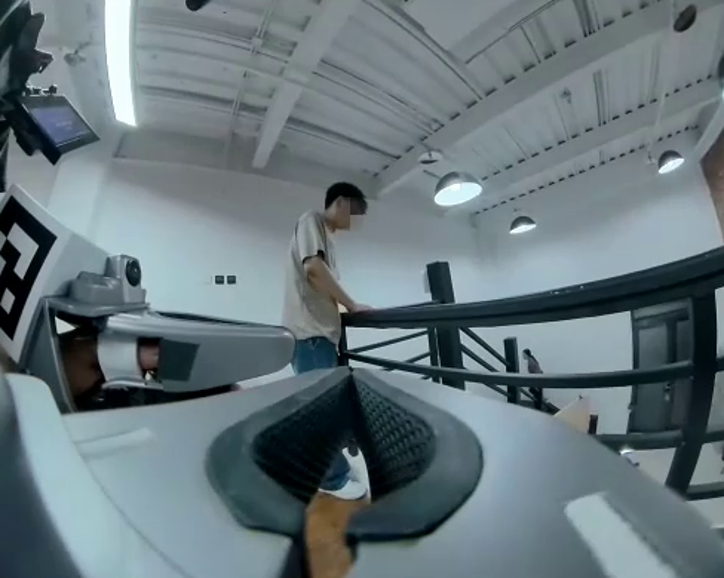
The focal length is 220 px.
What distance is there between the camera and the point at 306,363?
3.581ft

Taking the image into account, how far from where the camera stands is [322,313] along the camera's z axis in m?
1.106

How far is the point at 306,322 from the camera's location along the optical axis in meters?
1.082

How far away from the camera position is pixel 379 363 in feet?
3.311
